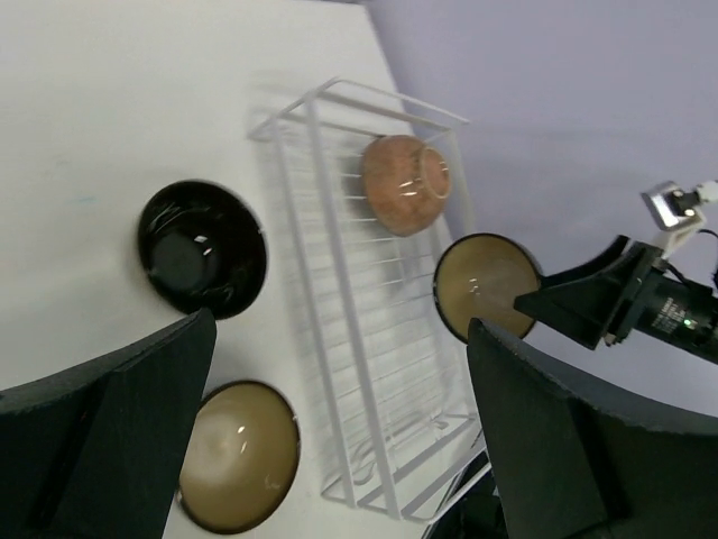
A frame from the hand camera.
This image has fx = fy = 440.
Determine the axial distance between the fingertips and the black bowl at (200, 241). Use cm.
Approx. 18.4 cm.
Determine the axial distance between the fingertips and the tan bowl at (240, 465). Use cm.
Approx. 3.0 cm.
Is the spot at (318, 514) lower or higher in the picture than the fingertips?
Lower.
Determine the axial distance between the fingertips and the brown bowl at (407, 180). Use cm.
Approx. 32.6 cm.
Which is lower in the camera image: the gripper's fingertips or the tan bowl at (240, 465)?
The tan bowl at (240, 465).
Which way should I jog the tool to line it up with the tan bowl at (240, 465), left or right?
Left.
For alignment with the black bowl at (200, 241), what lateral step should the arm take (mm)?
135 mm left.
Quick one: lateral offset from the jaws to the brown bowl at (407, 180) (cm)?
6.0 cm right.
